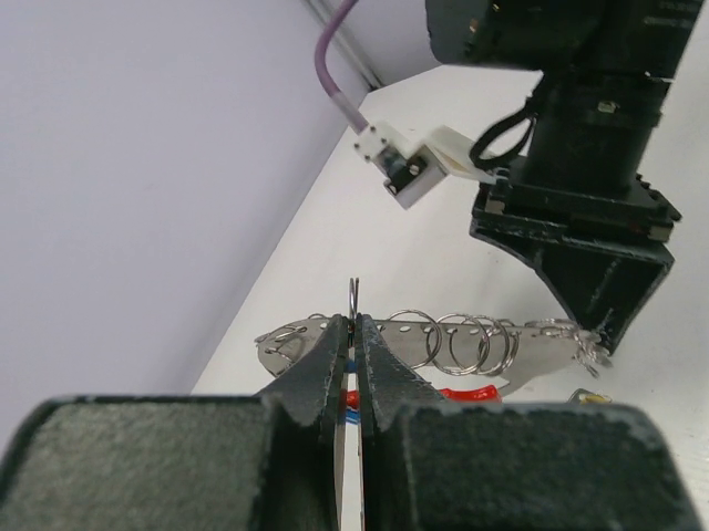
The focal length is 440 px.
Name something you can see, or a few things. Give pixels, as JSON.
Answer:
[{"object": "keyring", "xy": [454, 345]}]

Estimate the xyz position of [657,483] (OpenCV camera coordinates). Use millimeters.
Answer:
(21, 15, 30)

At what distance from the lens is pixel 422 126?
700mm

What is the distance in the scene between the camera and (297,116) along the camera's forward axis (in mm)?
833

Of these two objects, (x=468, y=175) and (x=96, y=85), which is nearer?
(x=468, y=175)

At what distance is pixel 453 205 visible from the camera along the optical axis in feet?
1.789

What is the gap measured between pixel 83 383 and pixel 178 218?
27.5 centimetres

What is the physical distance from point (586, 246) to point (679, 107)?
310 millimetres

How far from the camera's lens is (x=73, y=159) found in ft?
1.938

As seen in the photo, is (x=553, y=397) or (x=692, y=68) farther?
(x=692, y=68)

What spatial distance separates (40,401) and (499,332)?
24.91 inches

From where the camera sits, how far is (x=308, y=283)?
2.131 feet

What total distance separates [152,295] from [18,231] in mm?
187

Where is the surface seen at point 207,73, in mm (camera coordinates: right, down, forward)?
(-245, -327, 716)

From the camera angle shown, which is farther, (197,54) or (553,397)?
(197,54)

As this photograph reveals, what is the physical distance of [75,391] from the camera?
1.959 ft

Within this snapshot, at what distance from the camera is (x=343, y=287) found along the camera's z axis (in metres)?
0.590

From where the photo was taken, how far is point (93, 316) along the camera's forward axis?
2.004 feet
